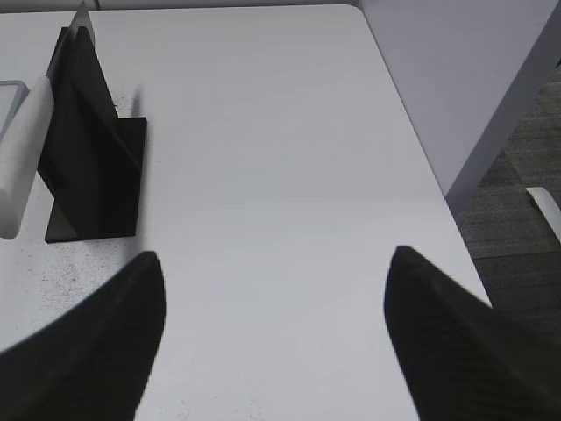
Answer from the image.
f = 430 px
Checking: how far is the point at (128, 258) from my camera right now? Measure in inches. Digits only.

15.1

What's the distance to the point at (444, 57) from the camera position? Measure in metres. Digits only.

0.426

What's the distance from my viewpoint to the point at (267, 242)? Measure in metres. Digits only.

0.398

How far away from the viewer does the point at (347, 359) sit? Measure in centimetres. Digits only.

33.7

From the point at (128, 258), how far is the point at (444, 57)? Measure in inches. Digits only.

14.0

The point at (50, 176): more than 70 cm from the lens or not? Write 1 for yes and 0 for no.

0

